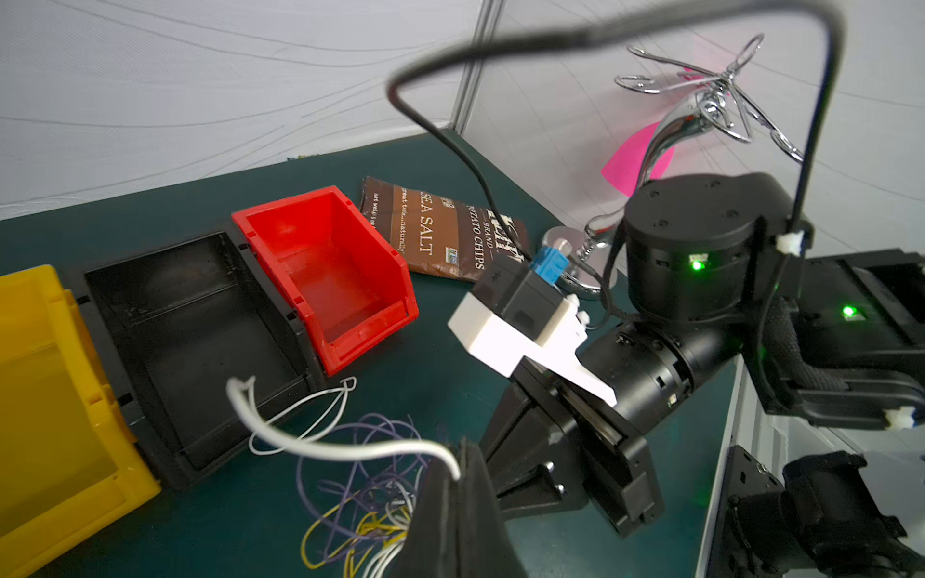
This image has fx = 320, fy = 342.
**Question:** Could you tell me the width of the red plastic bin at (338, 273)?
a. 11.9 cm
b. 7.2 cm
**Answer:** a

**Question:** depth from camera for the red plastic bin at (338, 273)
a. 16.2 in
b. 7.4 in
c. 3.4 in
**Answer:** a

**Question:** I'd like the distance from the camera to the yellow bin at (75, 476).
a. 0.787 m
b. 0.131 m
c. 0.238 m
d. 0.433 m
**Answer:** c

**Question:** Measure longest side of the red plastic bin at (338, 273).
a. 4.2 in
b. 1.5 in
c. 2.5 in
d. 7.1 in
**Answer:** d

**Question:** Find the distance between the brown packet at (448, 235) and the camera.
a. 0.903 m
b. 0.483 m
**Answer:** b

